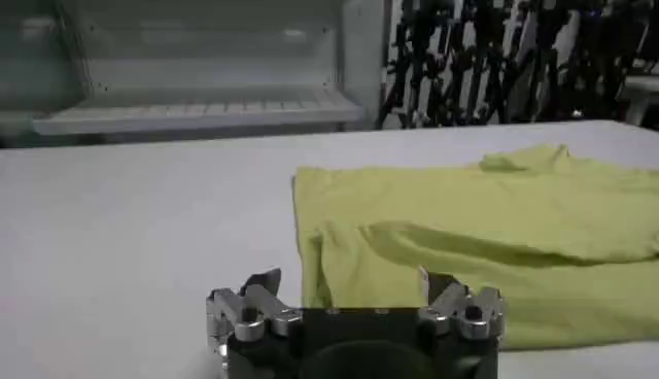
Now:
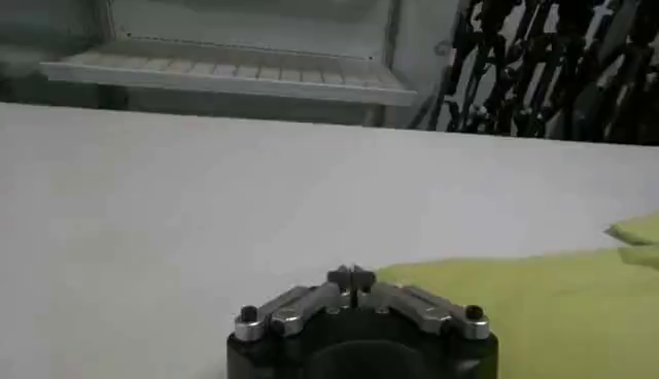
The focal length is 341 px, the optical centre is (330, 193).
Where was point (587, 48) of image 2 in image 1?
[506, 55]
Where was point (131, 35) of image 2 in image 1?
[108, 90]
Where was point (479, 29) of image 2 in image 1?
[411, 49]
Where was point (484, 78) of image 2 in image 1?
[423, 89]
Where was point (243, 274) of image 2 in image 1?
[222, 225]
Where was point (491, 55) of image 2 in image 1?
[425, 69]
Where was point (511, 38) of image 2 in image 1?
[436, 54]
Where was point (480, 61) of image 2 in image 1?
[416, 75]
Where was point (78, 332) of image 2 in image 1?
[123, 260]
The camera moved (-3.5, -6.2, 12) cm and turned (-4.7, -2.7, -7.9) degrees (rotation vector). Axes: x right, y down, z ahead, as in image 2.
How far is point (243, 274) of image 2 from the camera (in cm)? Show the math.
In image 1: (222, 225)
Lens distortion: small
With the camera's turn undone = (222, 225) rotated by (4.7, 2.7, 7.9) degrees = (238, 183)
Disparity in y = 183 − 274 = -91 px
Pixels from centre = 183 − 193 = -10 px
Depth = (focal length × move down − pixels from centre × move ahead) / disparity = (341 × (-6.2) − (-10) × 12) / (-91) = (-2114.2 − (-120)) / (-91) = -1994.2 / (-91) = 21.9 cm
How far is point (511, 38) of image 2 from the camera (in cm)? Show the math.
In image 1: (436, 54)
Lens distortion: small
With the camera's turn undone = (436, 54) rotated by (4.7, 2.7, 7.9) degrees = (479, 36)
Disparity in x = 479 − 511 = -32 px
Pixels from centre = 479 − 330 = 149 px
Depth = (focal length × move right − pixels from centre × move ahead) / disparity = (341 × (-3.5) − 149 × 12) / (-32) = (-1193.5 − 1788) / (-32) = -2981.5 / (-32) = 93.2 cm
